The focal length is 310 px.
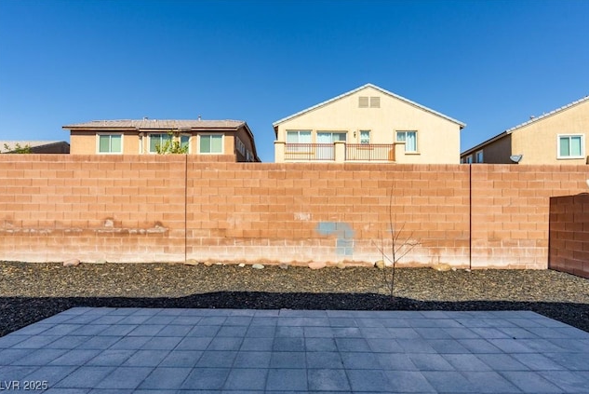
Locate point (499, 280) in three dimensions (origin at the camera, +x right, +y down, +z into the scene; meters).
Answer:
(4.85, 1.98, 7.39)

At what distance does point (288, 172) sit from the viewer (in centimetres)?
850

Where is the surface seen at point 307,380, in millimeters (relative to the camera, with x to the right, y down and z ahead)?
(134, 1880, 3187)

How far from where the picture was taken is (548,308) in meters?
5.64

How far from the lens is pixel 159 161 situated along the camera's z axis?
331 inches

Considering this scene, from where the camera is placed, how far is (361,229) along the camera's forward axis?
27.4ft

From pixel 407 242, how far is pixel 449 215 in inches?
53.9

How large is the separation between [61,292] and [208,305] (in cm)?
327

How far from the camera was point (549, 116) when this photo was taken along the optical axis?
17.6 meters

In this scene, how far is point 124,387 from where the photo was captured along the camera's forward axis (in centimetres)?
303

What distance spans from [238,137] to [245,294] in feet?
48.5

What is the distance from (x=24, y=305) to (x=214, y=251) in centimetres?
390

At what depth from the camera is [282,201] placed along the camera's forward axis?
27.7ft

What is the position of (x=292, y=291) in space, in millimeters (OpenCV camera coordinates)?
(-39, 1980, 6553)

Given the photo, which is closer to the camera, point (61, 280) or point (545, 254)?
point (61, 280)

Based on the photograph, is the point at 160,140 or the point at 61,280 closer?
the point at 61,280

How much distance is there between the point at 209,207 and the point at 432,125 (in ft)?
47.1

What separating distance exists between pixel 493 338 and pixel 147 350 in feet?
15.0

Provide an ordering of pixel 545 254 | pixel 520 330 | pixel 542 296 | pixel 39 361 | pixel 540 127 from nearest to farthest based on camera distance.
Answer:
pixel 39 361 → pixel 520 330 → pixel 542 296 → pixel 545 254 → pixel 540 127

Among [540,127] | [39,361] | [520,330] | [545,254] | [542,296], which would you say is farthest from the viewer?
[540,127]

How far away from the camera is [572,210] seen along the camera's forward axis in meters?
7.74

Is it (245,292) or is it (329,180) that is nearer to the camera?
(245,292)

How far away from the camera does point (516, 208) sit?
327 inches
